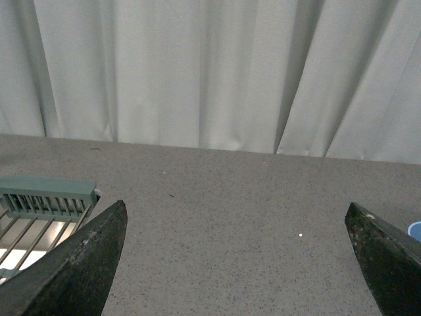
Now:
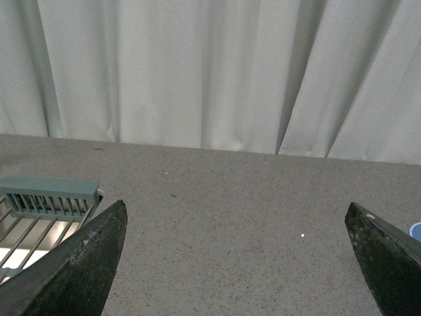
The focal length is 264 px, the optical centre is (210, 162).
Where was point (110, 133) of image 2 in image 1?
[108, 133]
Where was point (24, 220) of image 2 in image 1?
[20, 220]
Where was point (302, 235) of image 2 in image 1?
[300, 235]
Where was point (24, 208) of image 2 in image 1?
[21, 208]
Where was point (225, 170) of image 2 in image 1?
[223, 170]
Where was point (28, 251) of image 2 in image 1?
[25, 251]
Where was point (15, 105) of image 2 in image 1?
[11, 105]
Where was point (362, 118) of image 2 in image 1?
[360, 117]
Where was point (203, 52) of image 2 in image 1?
[201, 51]
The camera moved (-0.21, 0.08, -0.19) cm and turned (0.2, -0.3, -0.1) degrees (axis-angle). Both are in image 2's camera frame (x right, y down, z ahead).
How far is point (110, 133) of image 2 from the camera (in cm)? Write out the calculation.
Match in image 1: (108, 133)
Lens distortion: small
With the camera's turn undone = (108, 133) rotated by (-0.2, 0.3, 0.1) degrees = (110, 134)
Shift in y = 134 - 133 = 1 px, too small to triangulate
Estimated depth ≈ 67.9 cm
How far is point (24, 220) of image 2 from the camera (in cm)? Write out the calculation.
Match in image 1: (20, 220)
Lens distortion: small
With the camera's turn undone = (20, 220) rotated by (-0.2, 0.3, 0.1) degrees = (22, 220)
Shift in x = 22 - 24 = -2 px, too small to triangulate
Estimated depth ≈ 48.9 cm
